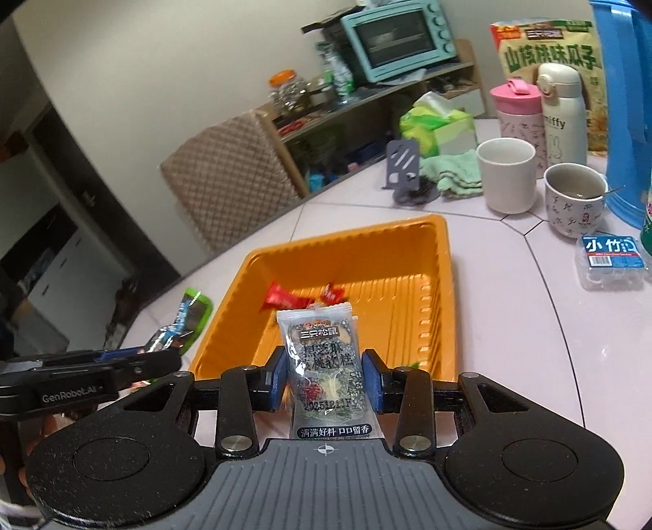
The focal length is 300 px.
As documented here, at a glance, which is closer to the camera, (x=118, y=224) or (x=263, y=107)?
(x=263, y=107)

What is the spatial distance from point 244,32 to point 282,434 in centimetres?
139.9

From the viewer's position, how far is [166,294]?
62.0cm

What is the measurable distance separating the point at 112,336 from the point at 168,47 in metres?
2.217

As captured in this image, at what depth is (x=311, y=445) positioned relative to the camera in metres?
0.057

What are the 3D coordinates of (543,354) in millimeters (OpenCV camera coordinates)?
(205, 68, 228)

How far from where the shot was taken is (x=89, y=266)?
88.03 inches

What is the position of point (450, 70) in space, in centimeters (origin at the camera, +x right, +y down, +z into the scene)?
(49.1, -84.0, 92.3)

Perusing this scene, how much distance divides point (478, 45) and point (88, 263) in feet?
10.793

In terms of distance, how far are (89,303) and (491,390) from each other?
2916 millimetres

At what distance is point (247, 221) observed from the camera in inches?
46.85

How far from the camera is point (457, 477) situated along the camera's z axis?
0.146 feet

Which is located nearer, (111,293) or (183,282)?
(183,282)

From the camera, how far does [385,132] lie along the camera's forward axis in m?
1.332

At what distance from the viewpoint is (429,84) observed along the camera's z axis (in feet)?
3.296

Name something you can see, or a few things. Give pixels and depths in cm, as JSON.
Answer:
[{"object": "sesame-cake packet", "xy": [320, 359], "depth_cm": 13.3}]

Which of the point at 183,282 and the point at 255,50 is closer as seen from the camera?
the point at 183,282

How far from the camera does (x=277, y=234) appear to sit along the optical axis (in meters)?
0.582
